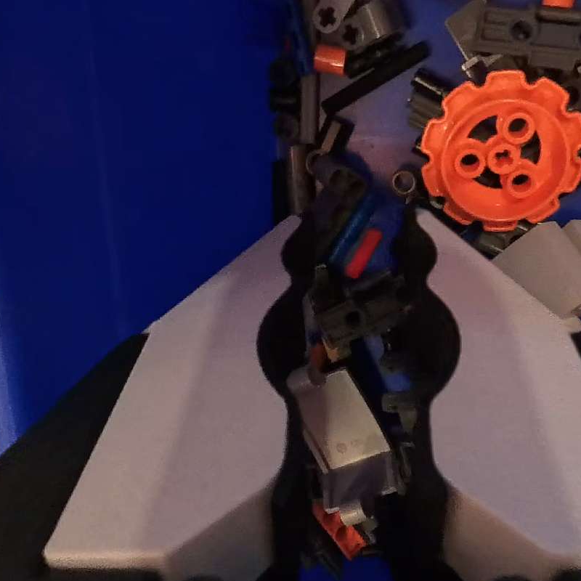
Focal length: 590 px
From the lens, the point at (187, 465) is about 7.5 centimetres away.
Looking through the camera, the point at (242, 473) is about 7.3 centimetres away.
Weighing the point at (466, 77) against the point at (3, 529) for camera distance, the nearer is the point at (3, 529).
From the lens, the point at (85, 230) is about 9.6 centimetres away.
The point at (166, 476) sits 7.4 centimetres from the camera.
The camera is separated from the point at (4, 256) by 8.3 centimetres.
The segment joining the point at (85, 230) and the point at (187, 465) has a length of 4.2 centimetres.
